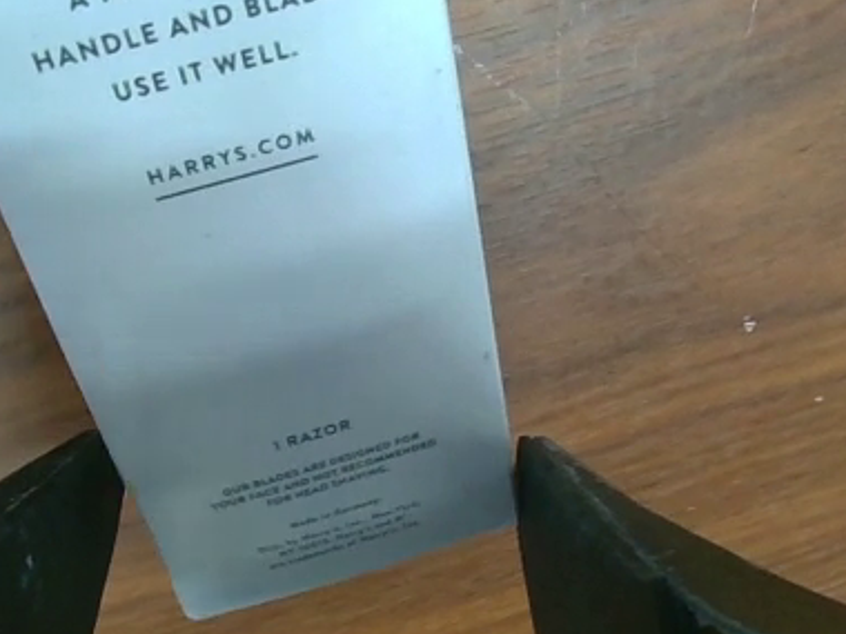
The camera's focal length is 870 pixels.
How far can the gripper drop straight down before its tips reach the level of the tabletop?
1.6 cm
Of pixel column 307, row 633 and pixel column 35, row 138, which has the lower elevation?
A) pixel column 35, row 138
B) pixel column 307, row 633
B) pixel column 307, row 633
